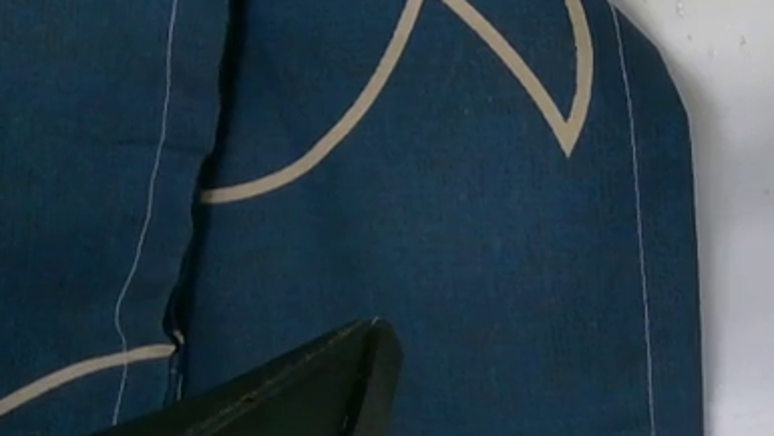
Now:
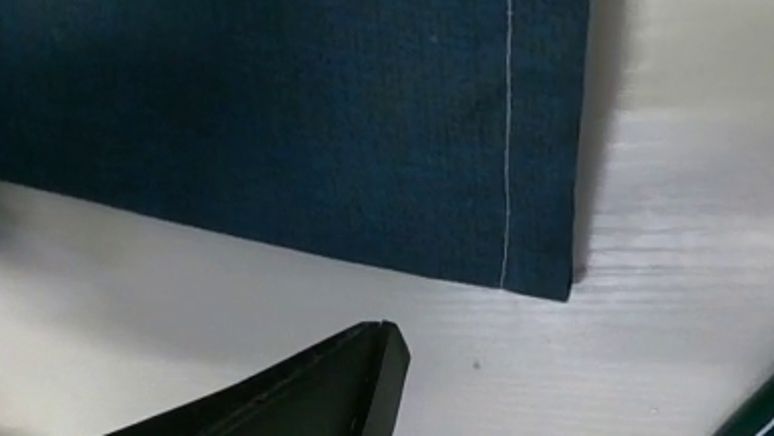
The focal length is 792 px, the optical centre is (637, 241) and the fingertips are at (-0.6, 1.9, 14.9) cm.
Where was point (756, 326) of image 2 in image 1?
out of view
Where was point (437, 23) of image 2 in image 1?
[595, 313]
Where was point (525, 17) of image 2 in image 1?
[656, 296]
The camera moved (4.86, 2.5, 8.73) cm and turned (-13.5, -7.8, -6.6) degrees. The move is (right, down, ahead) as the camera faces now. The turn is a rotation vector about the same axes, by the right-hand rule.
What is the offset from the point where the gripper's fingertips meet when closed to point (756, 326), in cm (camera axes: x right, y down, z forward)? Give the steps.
Same point in image 1: out of view, so can't triangulate
Depth ≈ 19.8 cm
Right of the camera = (x - centre x) × depth / focal length = (756 - 637) × 19.8 / 792 = 3.0 cm
Down from the camera = (y - centre y) × depth / focal length = (326 - 241) × 19.8 / 792 = 2.1 cm
Offset = (right, down, depth) - fingertips = (3.0, 2.1, 19.8) - (-0.6, 1.9, 14.9) = (3.6, 0.2, 4.9) cm
Between the fingers? no
